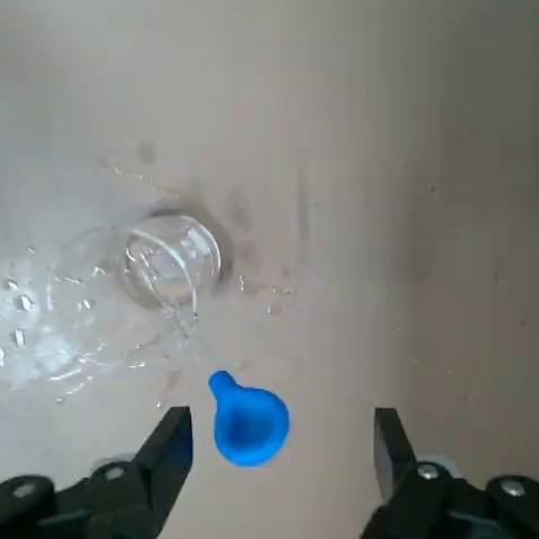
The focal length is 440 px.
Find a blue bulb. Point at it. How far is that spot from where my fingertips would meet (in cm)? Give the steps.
Where the fingertips would meet: at (285, 422), depth ≈ 15.6 cm
Blue bulb: at (251, 416), depth ≈ 21.3 cm
Forward = object depth - fingertip depth = 21.3 - 15.6 = 5.7 cm
Right of the fingertips ≈ -2.0 cm
Down from the fingertips ≈ 1.8 cm
Distance = √(forward² + right² + down²) = √(5.7² + (-2.0)² + 1.8²) = 6.3 cm
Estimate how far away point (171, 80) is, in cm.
35.8
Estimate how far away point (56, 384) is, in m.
0.407
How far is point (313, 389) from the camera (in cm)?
42.1
